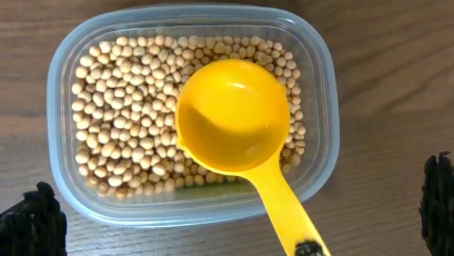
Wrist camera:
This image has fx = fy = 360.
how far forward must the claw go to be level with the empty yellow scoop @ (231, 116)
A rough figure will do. 4 in
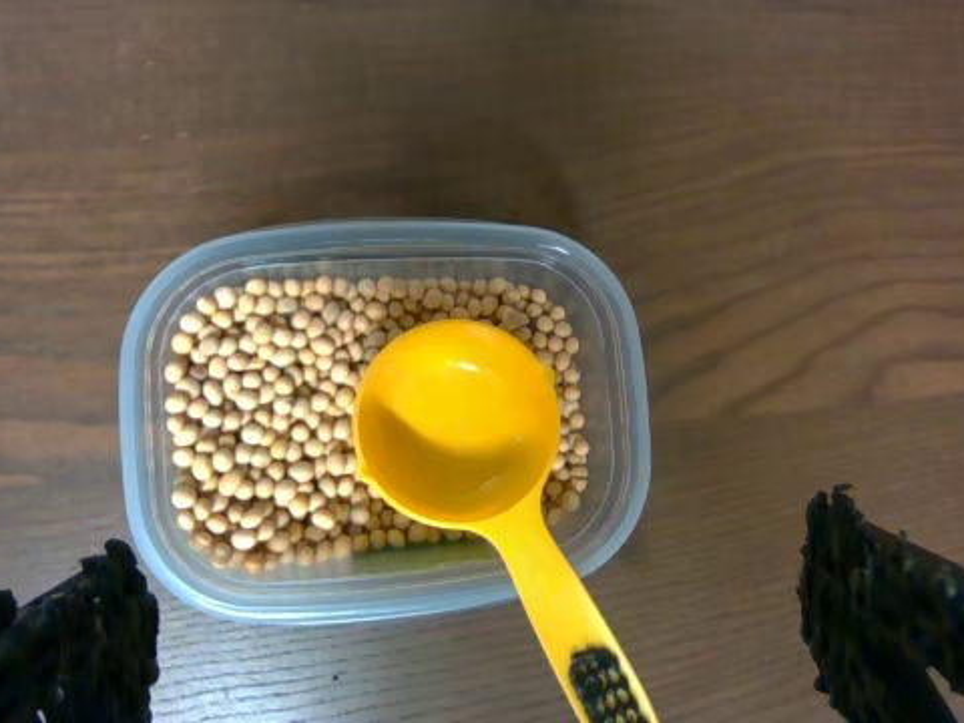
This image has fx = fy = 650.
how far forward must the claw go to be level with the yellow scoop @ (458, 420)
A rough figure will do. 4 in
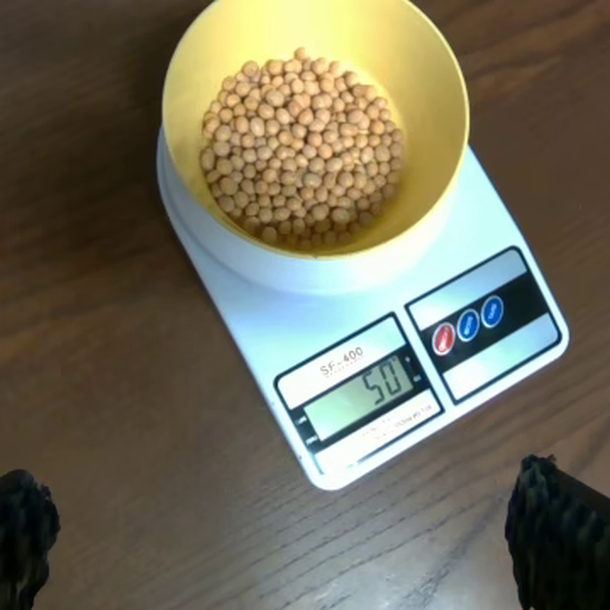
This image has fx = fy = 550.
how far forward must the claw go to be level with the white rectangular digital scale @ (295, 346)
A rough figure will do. 6 in
